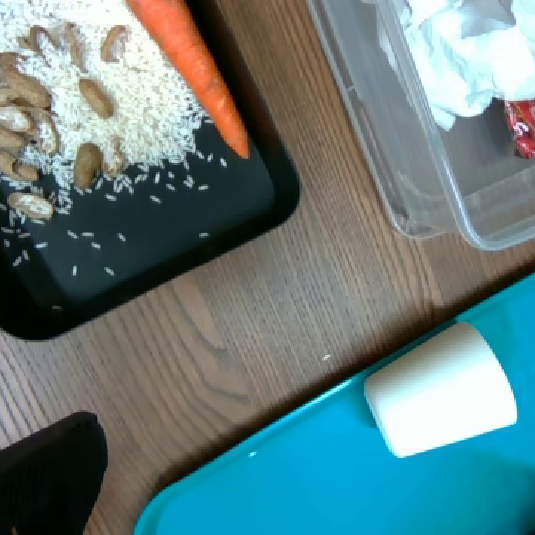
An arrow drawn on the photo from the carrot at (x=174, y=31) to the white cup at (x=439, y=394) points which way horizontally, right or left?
right
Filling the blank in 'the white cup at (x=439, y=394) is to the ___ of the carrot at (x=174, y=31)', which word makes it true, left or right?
right
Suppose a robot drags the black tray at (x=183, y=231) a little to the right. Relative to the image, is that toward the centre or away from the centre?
toward the centre
